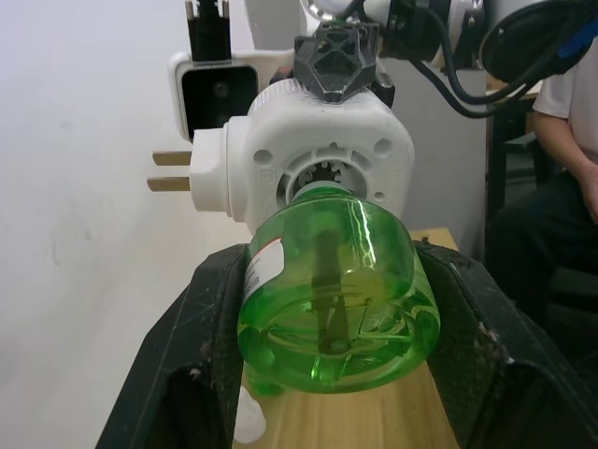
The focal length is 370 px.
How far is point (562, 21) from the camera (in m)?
0.214
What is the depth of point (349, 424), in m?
0.312
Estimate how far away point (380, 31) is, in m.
0.258
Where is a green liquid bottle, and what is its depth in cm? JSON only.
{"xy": [339, 317], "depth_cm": 7.2}
